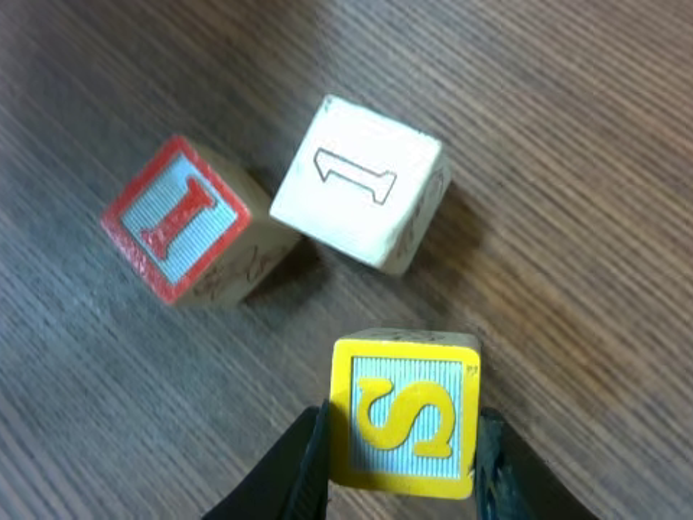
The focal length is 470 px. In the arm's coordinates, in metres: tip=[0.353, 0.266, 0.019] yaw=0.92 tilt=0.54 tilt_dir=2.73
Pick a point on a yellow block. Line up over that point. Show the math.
Yellow block: at (403, 399)
Where the gripper would land: (403, 430)
Gap right in the image ≈ 0.000 m
Gap up in the image ≈ 0.008 m
Image right, in the arm's axes = (cos(yaw), sin(yaw)) = (cos(0.92), sin(0.92)) = (0.606, 0.796)
Image up, in the arm's axes = (-sin(yaw), cos(yaw)) = (-0.796, 0.606)
Move = gap right · image right + gap up · image up = 0.000 · (0.606, 0.796) + 0.008 · (-0.796, 0.606) = (-0.006, 0.005) m
New position = tip + move = (0.353, 0.266) + (-0.006, 0.005) = (0.347, 0.271) m
Distance to move = √((-0.006)² + 0.005²) = 0.008 m
Already lined up (within 0.02 m)? 0.008 < 0.02, so yes
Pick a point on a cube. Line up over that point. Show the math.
Cube: at (198, 237)
Where the gripper would land: (403, 430)
Gap right in the image ≈ -0.047 m
Gap up in the image ≈ 0.041 m
Image right, in the arm's axes = (cos(yaw), sin(yaw)) = (cos(0.92), sin(0.92)) = (0.606, 0.796)
Image up, in the arm's axes = (-sin(yaw), cos(yaw)) = (-0.796, 0.606)
Move = gap right · image right + gap up · image up = -0.047 · (0.606, 0.796) + 0.041 · (-0.796, 0.606) = (-0.061, -0.013) m
New position = tip + move = (0.353, 0.266) + (-0.061, -0.013) = (0.292, 0.253) m
Distance to move = √((-0.061)² + (-0.013)²) = 0.062 m
Already lined up (within 0.02 m)? 0.062 ≥ 0.02, so no
